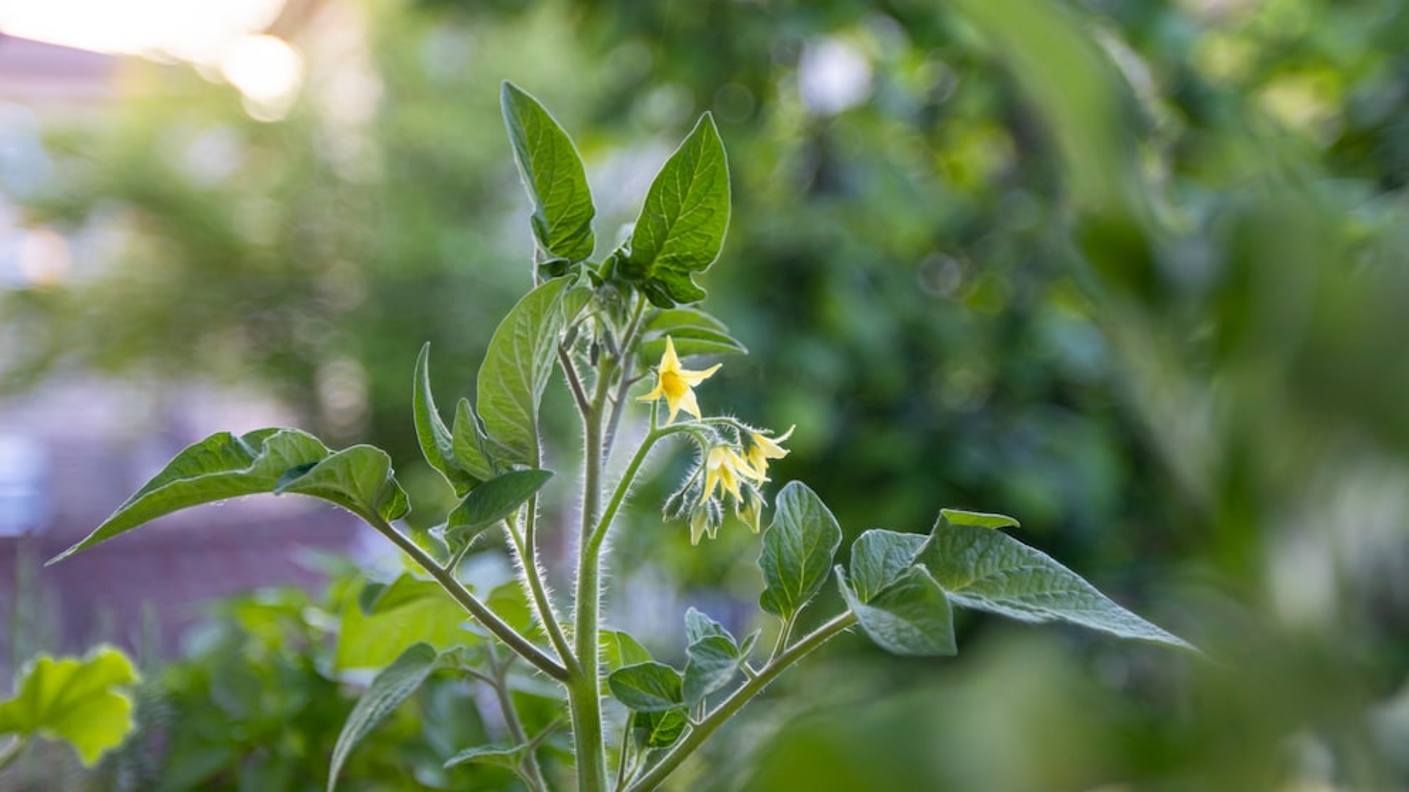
The width of the flower cluster at (717, 456) is 1.4 inches.
Measured end to end, the flower cluster at (717, 456) is approximately 2.0 inches.
